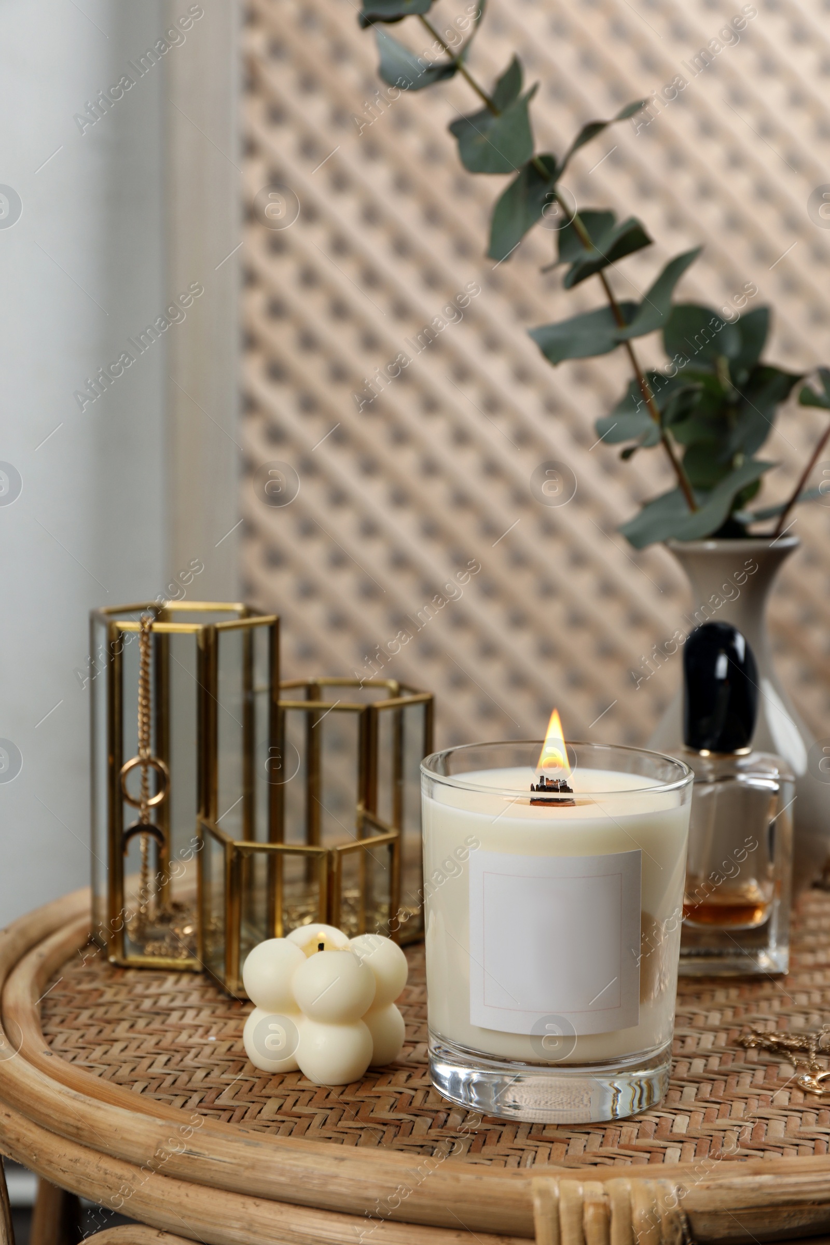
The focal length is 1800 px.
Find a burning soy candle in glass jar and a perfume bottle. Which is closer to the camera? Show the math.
Burning soy candle in glass jar: pixel (553, 926), depth ≈ 46.3 cm
Perfume bottle: pixel (733, 817), depth ≈ 58.7 cm
Compare the depths: 46.3 < 58.7
Answer: burning soy candle in glass jar
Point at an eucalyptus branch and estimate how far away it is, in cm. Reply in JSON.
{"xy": [601, 275], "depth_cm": 64.4}
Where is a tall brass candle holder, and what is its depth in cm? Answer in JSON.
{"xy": [243, 792], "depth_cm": 58.8}
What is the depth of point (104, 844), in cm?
58.7
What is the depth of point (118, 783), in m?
0.58
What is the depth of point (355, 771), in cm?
60.3
